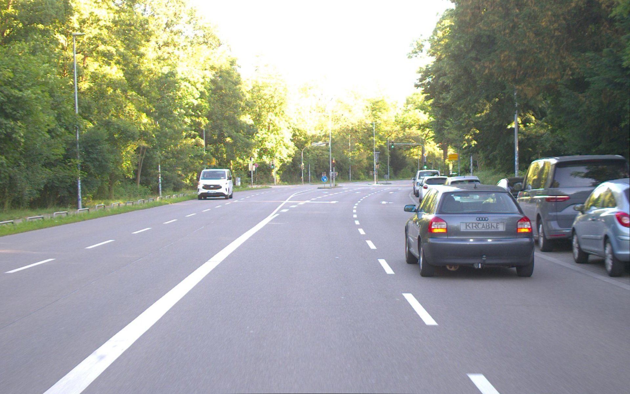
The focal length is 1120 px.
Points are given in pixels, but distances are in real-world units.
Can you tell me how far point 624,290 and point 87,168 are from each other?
134 feet

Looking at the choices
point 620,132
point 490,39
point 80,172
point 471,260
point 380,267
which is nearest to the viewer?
point 471,260

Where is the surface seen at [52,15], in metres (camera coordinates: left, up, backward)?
(12.62, 8.56, -54.55)

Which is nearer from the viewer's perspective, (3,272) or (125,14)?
(3,272)

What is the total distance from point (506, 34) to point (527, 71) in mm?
1729

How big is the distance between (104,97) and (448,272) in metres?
46.1

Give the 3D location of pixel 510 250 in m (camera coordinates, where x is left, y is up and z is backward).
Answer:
(-2.76, -0.79, -15.67)

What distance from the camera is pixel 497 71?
122 ft

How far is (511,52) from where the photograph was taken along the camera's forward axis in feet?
117

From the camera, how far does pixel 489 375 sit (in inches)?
345

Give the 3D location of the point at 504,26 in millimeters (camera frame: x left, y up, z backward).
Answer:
(-5890, 5068, -34493)

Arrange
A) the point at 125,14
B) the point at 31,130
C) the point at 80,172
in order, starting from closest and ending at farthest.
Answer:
the point at 31,130 → the point at 80,172 → the point at 125,14

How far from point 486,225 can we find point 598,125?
61.7ft

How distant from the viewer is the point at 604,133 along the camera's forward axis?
113ft

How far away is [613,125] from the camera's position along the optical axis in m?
34.1

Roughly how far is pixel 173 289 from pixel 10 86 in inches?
1165

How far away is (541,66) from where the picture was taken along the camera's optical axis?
111 ft

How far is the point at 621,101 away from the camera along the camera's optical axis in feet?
105

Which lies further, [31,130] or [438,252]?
[31,130]

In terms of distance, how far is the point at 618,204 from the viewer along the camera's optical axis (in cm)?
1752

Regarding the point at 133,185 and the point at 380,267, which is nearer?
the point at 380,267

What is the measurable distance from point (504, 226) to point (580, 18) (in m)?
22.9

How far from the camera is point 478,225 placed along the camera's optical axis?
15.8 m
